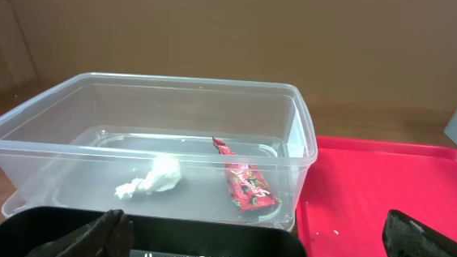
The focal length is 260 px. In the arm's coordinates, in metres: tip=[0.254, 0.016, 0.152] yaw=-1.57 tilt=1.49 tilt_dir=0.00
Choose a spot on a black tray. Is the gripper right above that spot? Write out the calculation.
Black tray: at (267, 248)
Spot straight below the gripper: below the picture
Gap right in the picture ≈ 0.020 m
Gap up in the picture ≈ 0.095 m
Picture right, in the arm's axes = (cos(yaw), sin(yaw)) = (cos(-1.57), sin(-1.57)) = (0.001, -1.000)
Picture up, in the arm's axes = (-sin(yaw), cos(yaw)) = (1.000, 0.001)
Move = gap right * picture right + gap up * picture up = 0.020 * (0.001, -1.000) + 0.095 * (1.000, 0.001) = (0.095, -0.020) m
New position = tip + move = (0.254, 0.016) + (0.095, -0.020) = (0.349, -0.004) m
Distance to move = sqrt(0.095^2 + (-0.020)^2) = 0.097 m
Lined up (within 0.02 m)? 0.097 >= 0.02, so no
